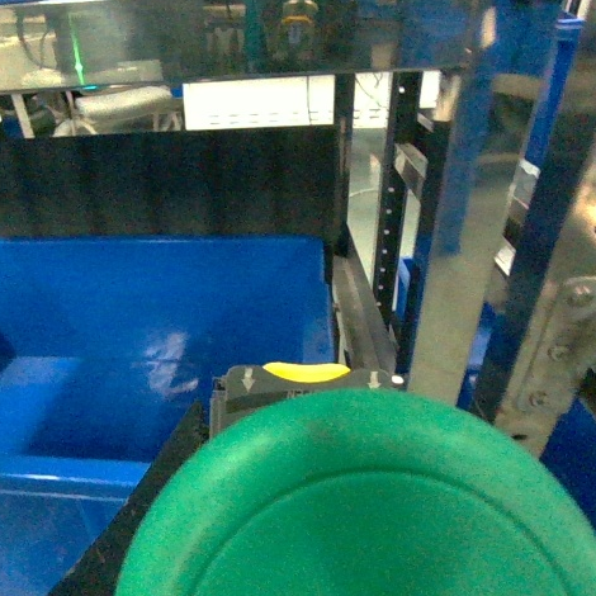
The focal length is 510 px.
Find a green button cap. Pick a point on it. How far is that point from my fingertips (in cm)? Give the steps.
Where the fingertips would meet: at (284, 414), depth ≈ 10.1 cm
Green button cap: at (372, 507), depth ≈ 6.4 cm
Ahead = object depth - fingertip depth = 6.4 - 10.1 = -3.7 cm
Right of the fingertips ≈ 0.8 cm
Down from the fingertips ≈ 0.4 cm
Total distance = √(ahead² + right² + down²) = √((-3.7)² + 0.8² + 0.4²) = 3.8 cm
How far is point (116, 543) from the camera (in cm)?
7.8
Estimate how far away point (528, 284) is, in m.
0.343
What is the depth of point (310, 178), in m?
0.542
